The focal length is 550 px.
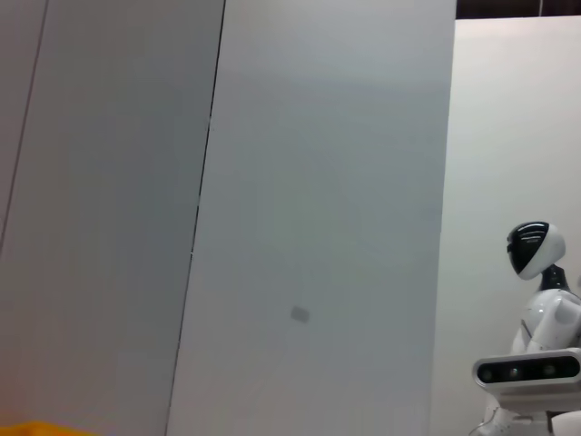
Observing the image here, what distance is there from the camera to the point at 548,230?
87.56 inches

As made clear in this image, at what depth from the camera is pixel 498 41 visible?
2939 millimetres

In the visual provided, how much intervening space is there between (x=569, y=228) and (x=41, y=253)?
2678 mm

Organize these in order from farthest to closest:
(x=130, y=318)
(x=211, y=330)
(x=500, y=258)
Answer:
(x=500, y=258)
(x=211, y=330)
(x=130, y=318)

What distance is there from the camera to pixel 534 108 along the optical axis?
2.841 meters

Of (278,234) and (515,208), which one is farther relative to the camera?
(515,208)

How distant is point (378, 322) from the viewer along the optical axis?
866 millimetres

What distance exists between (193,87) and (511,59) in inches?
97.54

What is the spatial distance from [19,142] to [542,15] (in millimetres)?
3029

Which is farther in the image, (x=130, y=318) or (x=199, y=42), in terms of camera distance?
(x=199, y=42)

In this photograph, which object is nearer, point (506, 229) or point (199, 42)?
point (199, 42)

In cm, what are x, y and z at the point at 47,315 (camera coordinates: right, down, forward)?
(-26.2, 10.5, 61.9)

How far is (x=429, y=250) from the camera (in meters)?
0.867

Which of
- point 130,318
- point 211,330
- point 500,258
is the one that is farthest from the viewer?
point 500,258

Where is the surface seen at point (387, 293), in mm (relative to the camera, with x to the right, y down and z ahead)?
(161, 115, 870)

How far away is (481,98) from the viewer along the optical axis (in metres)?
2.907

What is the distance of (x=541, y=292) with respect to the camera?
221.8 cm

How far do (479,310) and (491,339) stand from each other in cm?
14.7

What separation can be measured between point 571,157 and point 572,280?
626 millimetres

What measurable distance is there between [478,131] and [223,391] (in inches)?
93.90

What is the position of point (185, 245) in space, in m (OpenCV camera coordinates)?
(-0.165, 0.042, 0.926)

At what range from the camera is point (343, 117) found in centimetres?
93.3

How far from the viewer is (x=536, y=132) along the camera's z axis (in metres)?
2.819
